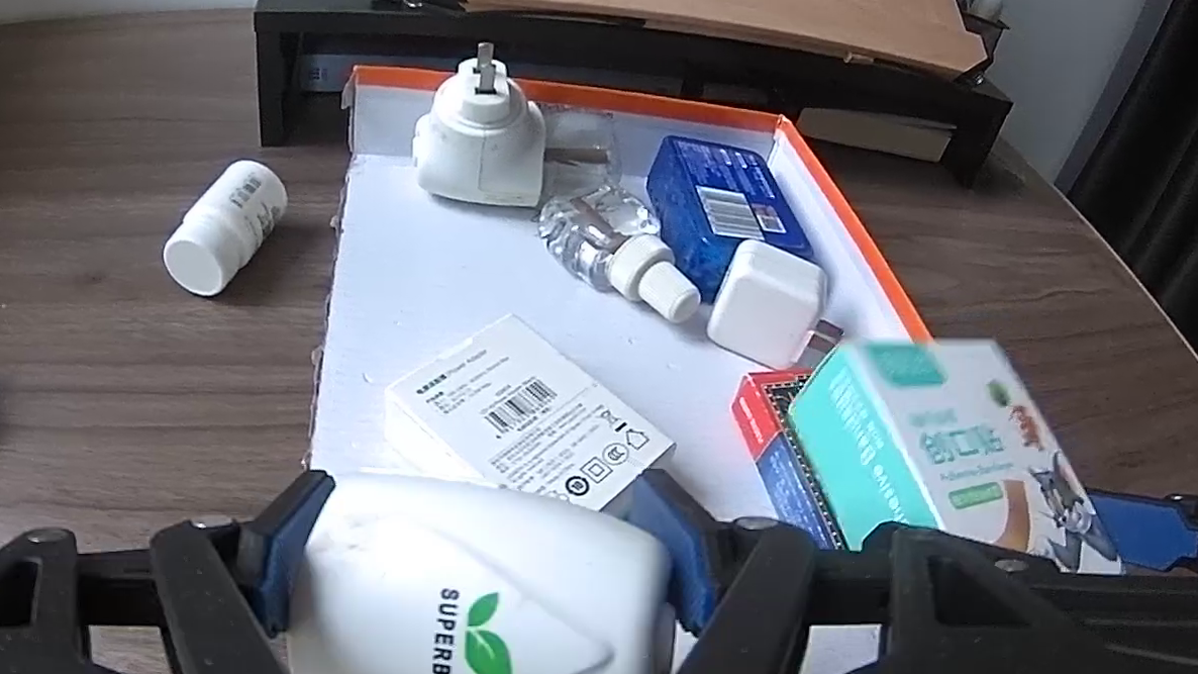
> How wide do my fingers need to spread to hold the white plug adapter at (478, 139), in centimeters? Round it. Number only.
6
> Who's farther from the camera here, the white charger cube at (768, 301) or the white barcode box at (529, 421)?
white charger cube
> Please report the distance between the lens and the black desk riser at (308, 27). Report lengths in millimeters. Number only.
332
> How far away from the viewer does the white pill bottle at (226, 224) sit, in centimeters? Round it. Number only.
28
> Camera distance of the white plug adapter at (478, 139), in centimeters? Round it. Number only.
31
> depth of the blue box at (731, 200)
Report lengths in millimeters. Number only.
327
